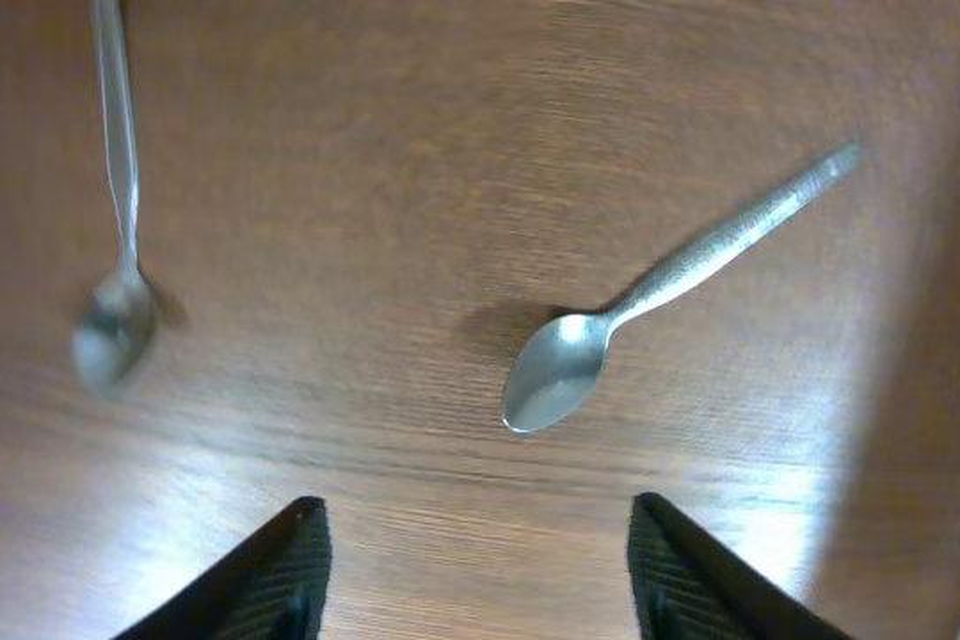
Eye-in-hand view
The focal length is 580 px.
- The spoon at (550,383), left or right of the fingertips, and how much (centimetres)? Just the number. Use signs: + is right.
= 2.3
- Depth to the spoon at (550,383), please. (Unit: centimetres) Just the number.
= 19.3
